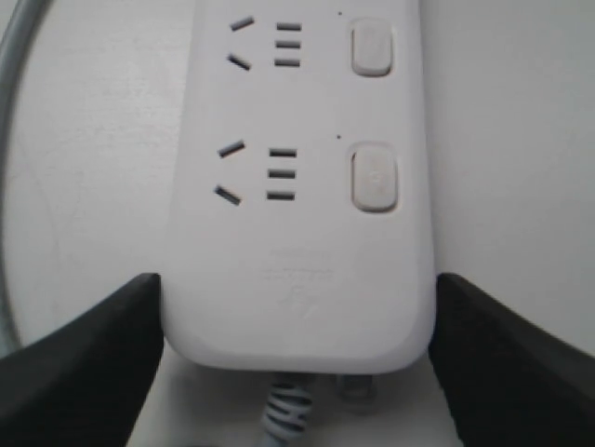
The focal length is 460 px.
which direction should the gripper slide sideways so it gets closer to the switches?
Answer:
right
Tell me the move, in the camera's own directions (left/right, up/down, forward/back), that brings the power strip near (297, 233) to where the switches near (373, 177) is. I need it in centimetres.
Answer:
right: 2.0 centimeters, up: 1.4 centimeters, forward: 0.6 centimeters
